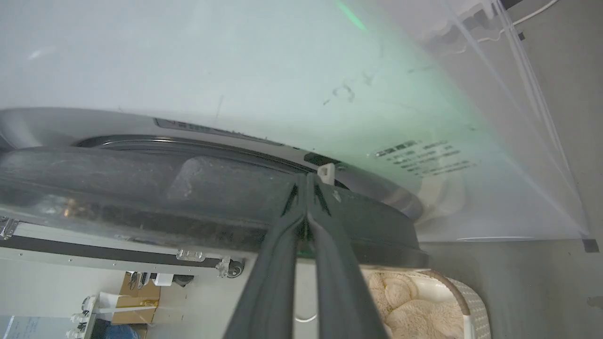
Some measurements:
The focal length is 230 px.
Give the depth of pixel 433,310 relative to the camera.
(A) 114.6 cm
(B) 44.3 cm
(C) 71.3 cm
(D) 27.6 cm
B

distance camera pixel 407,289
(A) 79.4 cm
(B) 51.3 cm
B

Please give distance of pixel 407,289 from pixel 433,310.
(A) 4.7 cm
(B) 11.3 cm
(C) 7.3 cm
C

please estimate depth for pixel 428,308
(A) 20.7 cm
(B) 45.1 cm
B

